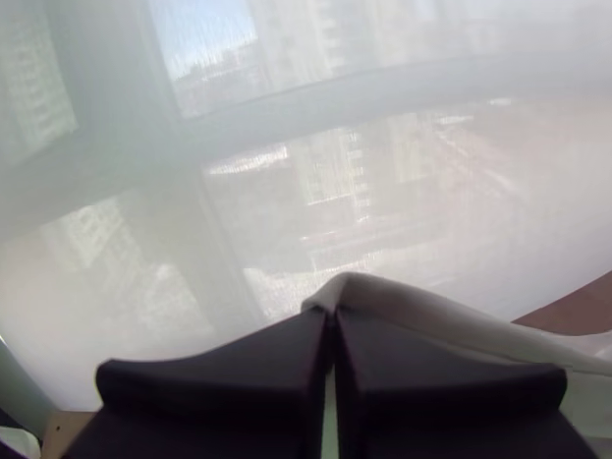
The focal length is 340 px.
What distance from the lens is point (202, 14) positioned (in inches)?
11.89

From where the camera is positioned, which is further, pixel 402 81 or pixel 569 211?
pixel 569 211

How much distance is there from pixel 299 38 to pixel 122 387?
368 millimetres

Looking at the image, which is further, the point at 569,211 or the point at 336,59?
the point at 569,211

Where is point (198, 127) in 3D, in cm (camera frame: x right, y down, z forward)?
(-12.7, -11.9, 37.1)

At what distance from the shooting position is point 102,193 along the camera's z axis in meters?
0.40

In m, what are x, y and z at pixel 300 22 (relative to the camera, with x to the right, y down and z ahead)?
(-0.010, -0.224, 0.318)

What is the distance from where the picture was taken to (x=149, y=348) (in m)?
0.55

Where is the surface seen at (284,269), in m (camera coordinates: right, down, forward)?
(-0.031, 0.058, 0.488)

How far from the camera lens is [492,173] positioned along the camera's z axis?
1.406 feet

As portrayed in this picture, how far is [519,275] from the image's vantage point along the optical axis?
53.3 centimetres

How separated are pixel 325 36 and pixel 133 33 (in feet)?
0.72

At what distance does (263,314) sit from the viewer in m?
0.53

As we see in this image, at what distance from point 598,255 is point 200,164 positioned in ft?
2.58

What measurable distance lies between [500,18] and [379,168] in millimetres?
262

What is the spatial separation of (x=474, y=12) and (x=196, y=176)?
0.40 metres

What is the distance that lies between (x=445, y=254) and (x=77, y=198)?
0.55 metres

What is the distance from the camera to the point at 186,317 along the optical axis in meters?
0.52

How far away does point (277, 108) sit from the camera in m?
0.37

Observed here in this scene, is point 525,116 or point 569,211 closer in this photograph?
point 525,116

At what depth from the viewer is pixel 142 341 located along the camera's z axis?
0.54 m

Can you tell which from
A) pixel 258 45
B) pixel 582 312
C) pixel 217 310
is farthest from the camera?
pixel 217 310

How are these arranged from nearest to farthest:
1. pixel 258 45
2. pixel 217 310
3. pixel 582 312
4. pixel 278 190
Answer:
1. pixel 582 312
2. pixel 258 45
3. pixel 278 190
4. pixel 217 310
